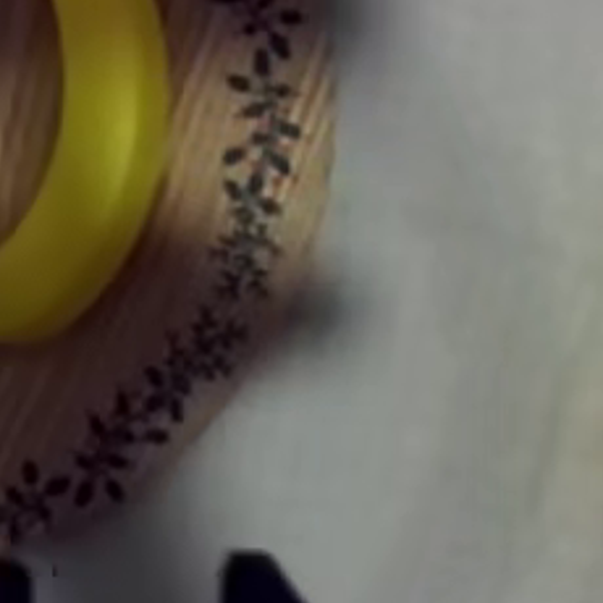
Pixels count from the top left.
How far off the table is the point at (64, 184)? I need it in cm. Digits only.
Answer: 3.5
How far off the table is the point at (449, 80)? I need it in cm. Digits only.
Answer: 0.0
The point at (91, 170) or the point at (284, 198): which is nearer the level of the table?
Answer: point at (284, 198)
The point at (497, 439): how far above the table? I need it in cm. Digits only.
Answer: 0.0
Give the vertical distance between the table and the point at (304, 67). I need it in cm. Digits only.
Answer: 1.7
